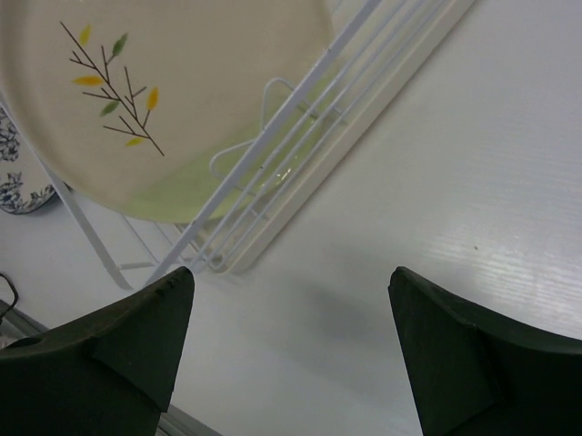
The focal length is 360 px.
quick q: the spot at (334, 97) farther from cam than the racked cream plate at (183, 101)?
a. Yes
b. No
a. Yes
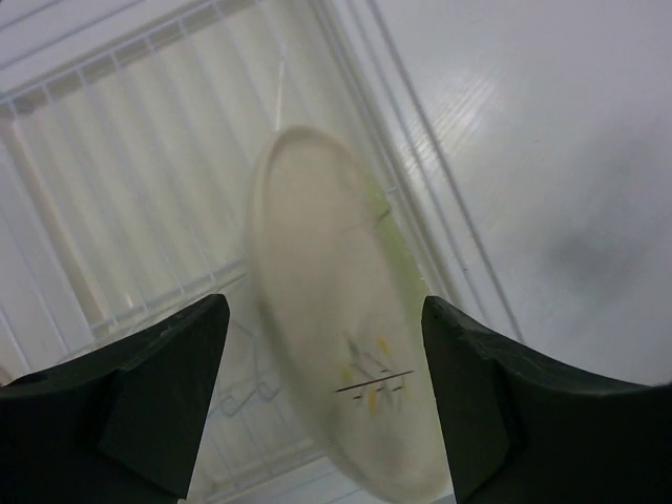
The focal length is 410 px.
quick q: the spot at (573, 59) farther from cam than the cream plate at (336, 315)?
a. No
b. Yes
b. Yes
